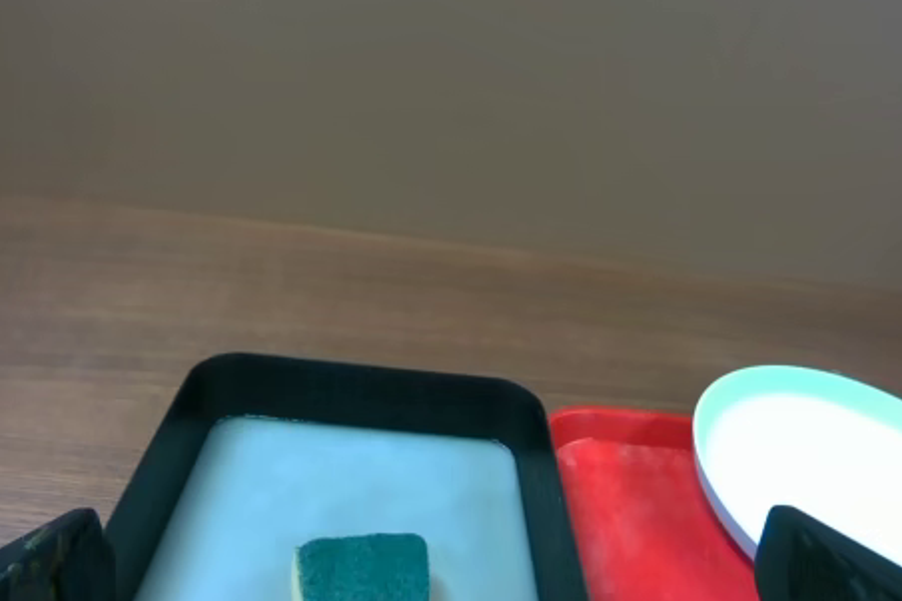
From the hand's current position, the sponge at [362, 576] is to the left.
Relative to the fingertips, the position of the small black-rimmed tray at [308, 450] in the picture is higher.
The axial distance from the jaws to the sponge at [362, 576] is 11.1 cm.
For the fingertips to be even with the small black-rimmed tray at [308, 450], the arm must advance 20.9 cm.
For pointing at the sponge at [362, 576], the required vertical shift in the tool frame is down.
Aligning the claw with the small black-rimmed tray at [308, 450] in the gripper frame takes 6.9 cm to the left and 14.6 cm down.
